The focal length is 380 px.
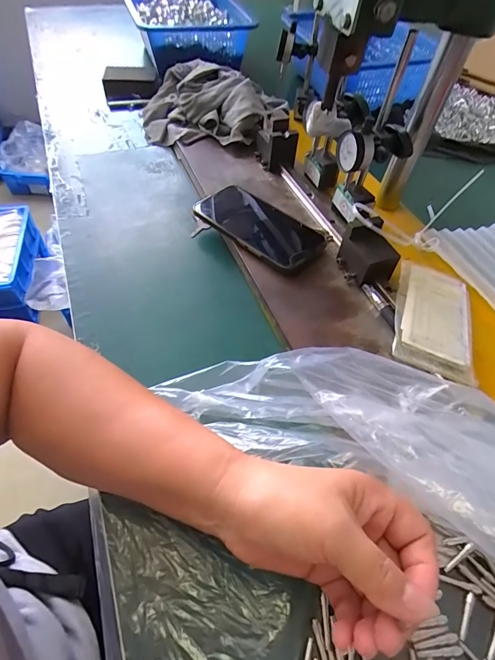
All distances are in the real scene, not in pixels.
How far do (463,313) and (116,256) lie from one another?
392 millimetres

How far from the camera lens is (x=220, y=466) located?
0.23 metres

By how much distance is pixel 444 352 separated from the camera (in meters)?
0.33

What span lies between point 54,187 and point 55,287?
0.81m

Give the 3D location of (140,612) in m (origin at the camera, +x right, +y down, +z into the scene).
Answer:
(-0.068, 0.181, 0.241)

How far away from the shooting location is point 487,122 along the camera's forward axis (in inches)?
26.55

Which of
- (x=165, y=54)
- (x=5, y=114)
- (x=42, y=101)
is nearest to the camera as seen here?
(x=165, y=54)

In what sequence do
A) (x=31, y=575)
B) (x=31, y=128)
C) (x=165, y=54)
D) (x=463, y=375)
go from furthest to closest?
(x=31, y=128) → (x=165, y=54) → (x=31, y=575) → (x=463, y=375)

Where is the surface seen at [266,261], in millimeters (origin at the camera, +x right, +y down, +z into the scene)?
(21, -77, 423)

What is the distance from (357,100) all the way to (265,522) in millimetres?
463

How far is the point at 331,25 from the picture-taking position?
1.068ft

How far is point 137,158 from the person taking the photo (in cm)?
60.0

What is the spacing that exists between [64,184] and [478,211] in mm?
595

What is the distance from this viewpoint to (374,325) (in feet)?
1.25

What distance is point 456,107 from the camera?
690 millimetres

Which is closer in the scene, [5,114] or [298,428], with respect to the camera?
[298,428]

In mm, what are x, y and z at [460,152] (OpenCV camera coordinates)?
(348, -290, 617)

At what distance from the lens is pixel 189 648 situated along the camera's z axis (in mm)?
230

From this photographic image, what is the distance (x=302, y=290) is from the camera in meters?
0.39

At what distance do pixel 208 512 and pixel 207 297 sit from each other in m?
0.25

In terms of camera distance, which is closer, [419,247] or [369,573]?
[369,573]

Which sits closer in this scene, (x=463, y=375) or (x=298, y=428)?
(x=298, y=428)

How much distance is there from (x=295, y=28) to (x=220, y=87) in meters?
0.13
